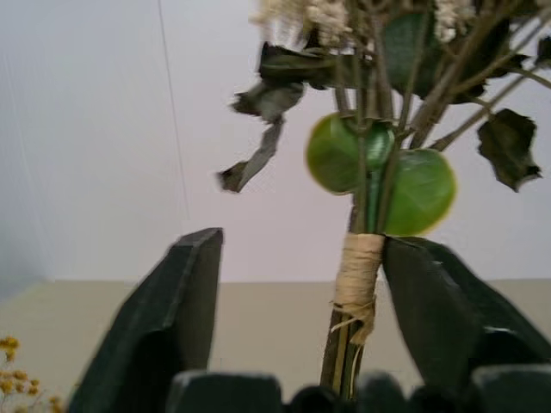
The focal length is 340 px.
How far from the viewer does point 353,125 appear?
0.11m

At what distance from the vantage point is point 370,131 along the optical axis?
0.11m

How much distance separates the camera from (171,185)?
2.080 feet

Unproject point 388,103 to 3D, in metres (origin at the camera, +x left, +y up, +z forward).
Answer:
(-0.038, 0.033, 0.109)

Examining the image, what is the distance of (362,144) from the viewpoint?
0.352ft

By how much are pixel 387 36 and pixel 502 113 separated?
0.05 metres

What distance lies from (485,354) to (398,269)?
0.04 metres

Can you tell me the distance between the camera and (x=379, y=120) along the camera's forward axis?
10.9 cm

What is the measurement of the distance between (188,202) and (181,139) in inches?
4.54

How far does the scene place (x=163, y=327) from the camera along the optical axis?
60 millimetres

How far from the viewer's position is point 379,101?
10.9 centimetres

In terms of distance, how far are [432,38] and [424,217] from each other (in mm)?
56

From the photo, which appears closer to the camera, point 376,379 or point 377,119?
point 376,379

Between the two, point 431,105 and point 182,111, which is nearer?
point 431,105

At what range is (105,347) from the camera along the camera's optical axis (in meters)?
0.06

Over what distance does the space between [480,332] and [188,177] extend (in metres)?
0.60

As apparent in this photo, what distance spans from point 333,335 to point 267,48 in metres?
0.10

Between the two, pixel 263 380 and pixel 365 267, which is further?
pixel 365 267

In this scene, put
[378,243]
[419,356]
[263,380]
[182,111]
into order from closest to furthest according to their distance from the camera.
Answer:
[263,380] < [419,356] < [378,243] < [182,111]

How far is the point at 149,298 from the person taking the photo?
6.5 cm

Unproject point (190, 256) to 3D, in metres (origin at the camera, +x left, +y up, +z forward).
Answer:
(0.018, -0.011, 0.075)

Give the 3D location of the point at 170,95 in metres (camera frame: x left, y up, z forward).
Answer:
(0.176, 0.195, 0.597)

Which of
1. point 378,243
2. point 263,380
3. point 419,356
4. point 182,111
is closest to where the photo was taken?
point 263,380
